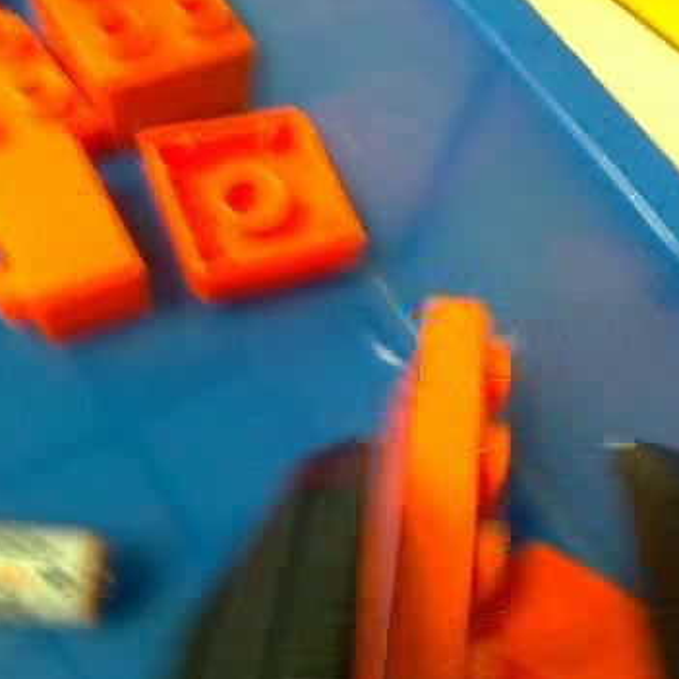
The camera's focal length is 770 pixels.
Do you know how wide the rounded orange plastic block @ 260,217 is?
around 3.3 centimeters
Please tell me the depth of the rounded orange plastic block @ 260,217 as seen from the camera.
around 13.9 centimeters
